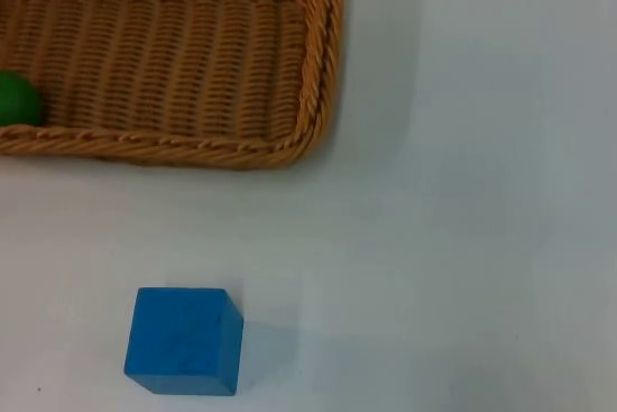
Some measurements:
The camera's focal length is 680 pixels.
Which way, right or left in the image, would the green ball be shoved if the blue cube at (185,333) were pushed straight into it? Answer in JSON.
Answer:
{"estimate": "left"}
When the wrist drifts right in the image from above the green ball, is it going toward or away from the blue cube at (185,333)? Answer in JSON.
Answer:
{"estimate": "toward"}
With 12 o'clock as straight ahead, which is closer to the direction of the basket at (187,83) for a viewer in front of the camera looking back at it: 9 o'clock or 3 o'clock? Answer in JSON.
Answer:
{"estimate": "3 o'clock"}
